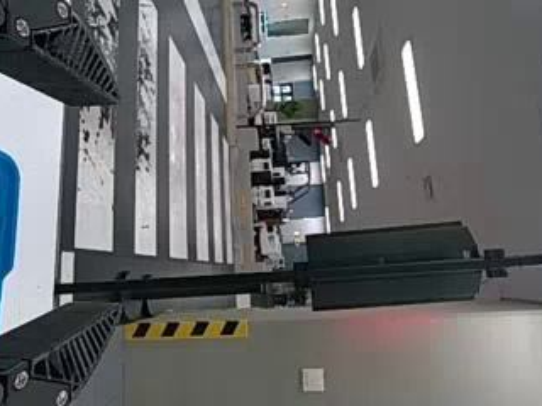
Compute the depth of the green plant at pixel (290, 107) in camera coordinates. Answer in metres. 10.489 metres.
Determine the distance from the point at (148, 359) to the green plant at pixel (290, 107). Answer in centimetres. 913.3 centimetres.
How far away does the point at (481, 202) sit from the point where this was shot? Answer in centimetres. 317.8 centimetres.
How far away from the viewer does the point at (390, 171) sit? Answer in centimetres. 596.4 centimetres.
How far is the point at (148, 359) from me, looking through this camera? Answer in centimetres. 224.1 centimetres.
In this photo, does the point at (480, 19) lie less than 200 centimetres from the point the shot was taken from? No.
